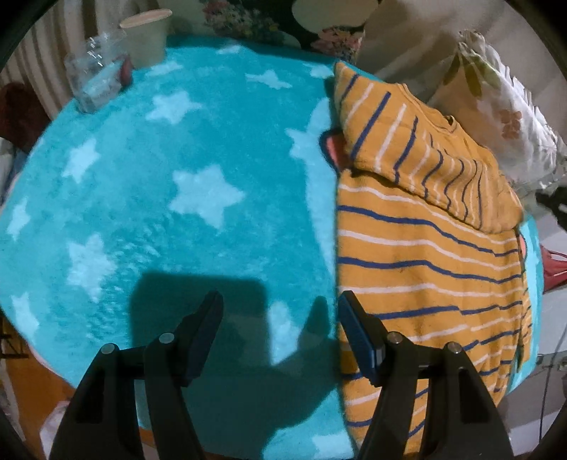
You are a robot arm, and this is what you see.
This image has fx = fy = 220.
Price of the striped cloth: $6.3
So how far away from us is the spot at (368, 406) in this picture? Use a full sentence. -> Along the camera's viewing axis, the spot at (368, 406) is 11.1 cm out.
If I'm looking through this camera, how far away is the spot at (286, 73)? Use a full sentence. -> The spot at (286, 73) appears at a camera distance of 22.4 cm.
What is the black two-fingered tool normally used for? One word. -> Gripping
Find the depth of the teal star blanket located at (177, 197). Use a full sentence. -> The teal star blanket located at (177, 197) sits 14.6 cm from the camera.
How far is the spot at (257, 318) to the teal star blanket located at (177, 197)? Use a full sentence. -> The distance separating the spot at (257, 318) and the teal star blanket located at (177, 197) is roughly 10.3 cm.
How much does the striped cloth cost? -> The striped cloth costs $6.3.
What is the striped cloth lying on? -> It is lying on a teal cloth with a pale star pattern.
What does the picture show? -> A dark gripper reaches over a teal cloth with pale stars, on which an orange striped cloth lies partly folded.
